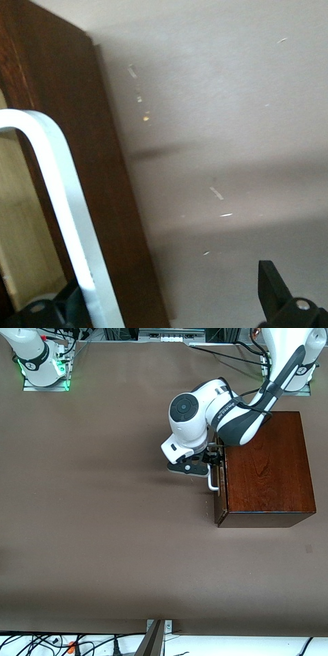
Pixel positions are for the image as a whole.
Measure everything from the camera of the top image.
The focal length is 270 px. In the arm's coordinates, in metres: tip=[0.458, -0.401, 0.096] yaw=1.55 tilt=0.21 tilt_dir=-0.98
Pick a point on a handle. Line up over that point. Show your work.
Handle: pixel (52, 184)
Where the gripper would land: (205, 207)
Error right in the image ≈ -0.045 m
Error up in the image ≈ 0.065 m
Image right, in the arm's axes = (cos(yaw), sin(yaw)) = (cos(1.55), sin(1.55)) = (0.021, 1.000)
Image up, in the arm's axes = (-sin(yaw), cos(yaw)) = (-1.000, 0.021)
Move = error right × image right + error up × image up = -0.045 × (0.021, 1.000) + 0.065 × (-1.000, 0.021) = (-0.066, -0.044) m
New position = tip + move = (0.458, -0.401) + (-0.066, -0.044) = (0.392, -0.445) m
Distance to move = √((-0.066)² + (-0.044)²) = 0.079 m
Lined up already (within 0.02 m)? 0.079 ≥ 0.02, so no
